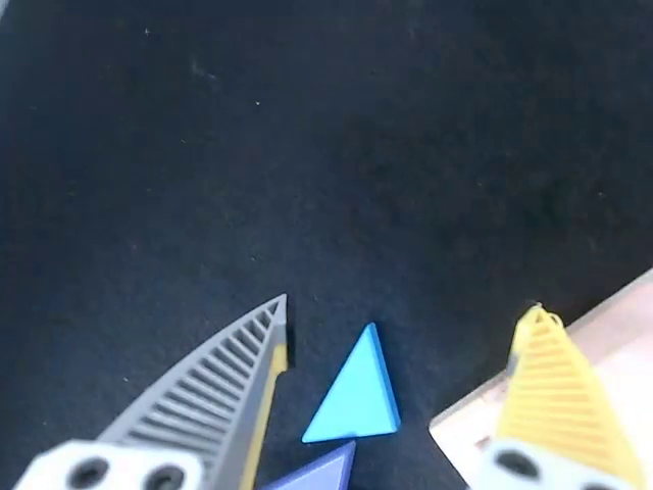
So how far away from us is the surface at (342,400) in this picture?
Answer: 145 mm.
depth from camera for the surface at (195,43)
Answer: 170 mm.
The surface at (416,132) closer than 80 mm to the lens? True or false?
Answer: False.
